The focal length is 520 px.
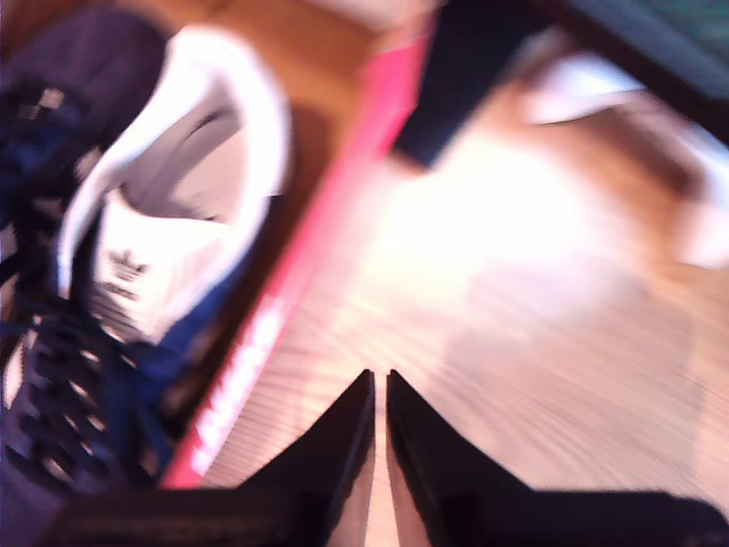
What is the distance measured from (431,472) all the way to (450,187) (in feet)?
0.850

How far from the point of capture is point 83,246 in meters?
0.229

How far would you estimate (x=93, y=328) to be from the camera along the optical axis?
22.5 cm

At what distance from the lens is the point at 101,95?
0.263 meters

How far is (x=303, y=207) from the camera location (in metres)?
0.312

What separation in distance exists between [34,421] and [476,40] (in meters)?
0.324

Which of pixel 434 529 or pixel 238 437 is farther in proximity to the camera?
pixel 238 437

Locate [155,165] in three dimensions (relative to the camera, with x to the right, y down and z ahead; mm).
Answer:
(-109, -55, 264)

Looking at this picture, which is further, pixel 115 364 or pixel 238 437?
pixel 238 437

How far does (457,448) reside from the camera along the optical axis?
9.1 centimetres

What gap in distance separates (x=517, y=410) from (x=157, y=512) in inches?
10.72

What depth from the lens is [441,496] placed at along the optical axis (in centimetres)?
7.5

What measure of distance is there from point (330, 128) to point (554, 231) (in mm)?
153

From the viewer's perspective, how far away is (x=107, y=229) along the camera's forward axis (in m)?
0.221

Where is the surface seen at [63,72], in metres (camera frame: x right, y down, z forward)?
(-0.155, -0.102, 0.263)

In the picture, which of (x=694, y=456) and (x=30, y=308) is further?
(x=694, y=456)

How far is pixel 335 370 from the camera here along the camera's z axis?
0.295m

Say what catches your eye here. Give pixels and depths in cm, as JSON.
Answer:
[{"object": "shoe", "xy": [149, 228], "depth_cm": 21.6}]
